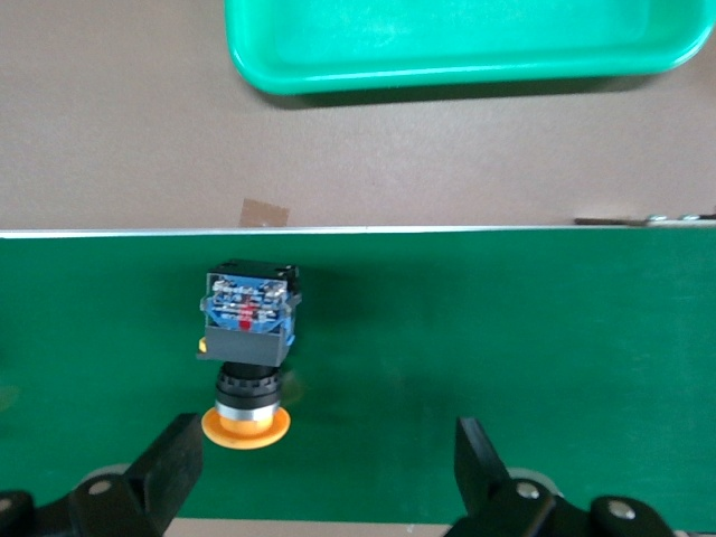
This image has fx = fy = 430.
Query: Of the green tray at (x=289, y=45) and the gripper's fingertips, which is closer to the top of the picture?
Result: The green tray at (x=289, y=45)
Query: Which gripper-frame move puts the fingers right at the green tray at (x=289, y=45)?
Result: Left by 1.2 in; up by 7.1 in; forward by 4.3 in
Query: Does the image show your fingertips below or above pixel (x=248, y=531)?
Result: Above
